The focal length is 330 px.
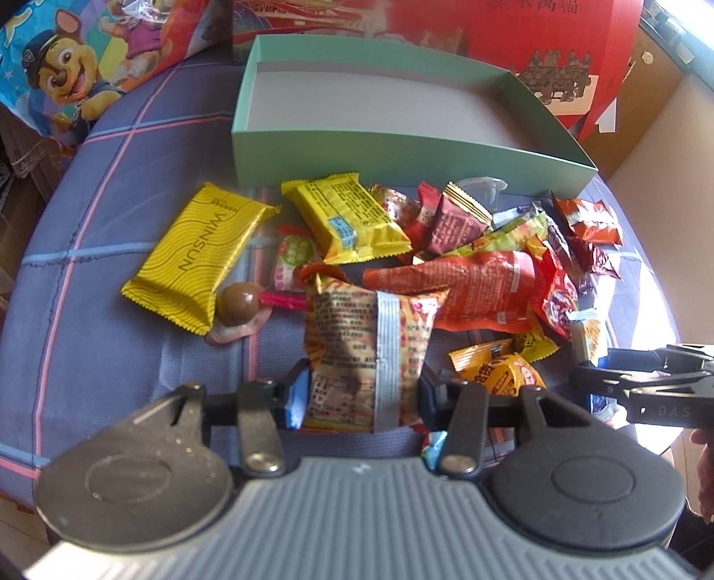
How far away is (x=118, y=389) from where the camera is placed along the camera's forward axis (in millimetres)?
160

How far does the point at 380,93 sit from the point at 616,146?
4.016 ft

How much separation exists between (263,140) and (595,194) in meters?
0.438

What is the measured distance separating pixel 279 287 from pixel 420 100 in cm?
32.2

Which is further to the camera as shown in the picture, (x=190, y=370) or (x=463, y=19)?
(x=463, y=19)

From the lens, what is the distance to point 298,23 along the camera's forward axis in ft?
1.078

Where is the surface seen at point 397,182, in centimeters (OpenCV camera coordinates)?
(3.3, -9.1, 27.9)

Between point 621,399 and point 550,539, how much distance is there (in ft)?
0.574

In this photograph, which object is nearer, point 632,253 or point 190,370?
point 190,370

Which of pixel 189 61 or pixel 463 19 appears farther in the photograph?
pixel 189 61

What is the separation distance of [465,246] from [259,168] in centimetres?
16.6

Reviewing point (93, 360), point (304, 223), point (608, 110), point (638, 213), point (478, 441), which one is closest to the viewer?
point (478, 441)

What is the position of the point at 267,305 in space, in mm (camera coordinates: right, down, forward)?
(-58, 12, 204)

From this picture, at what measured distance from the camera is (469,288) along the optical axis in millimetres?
209

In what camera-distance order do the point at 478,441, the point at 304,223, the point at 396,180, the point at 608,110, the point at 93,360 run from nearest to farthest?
the point at 478,441 < the point at 93,360 < the point at 304,223 < the point at 396,180 < the point at 608,110

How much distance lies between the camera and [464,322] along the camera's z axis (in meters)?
0.215

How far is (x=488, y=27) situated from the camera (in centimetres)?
42.5

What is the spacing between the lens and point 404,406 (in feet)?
0.420

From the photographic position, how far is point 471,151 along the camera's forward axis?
0.842ft

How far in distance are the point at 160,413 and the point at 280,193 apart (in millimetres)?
213

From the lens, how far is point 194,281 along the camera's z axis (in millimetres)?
186

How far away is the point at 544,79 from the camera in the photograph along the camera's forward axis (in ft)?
1.724

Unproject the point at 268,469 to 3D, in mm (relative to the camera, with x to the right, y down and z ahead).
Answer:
(-18, 37, 58)
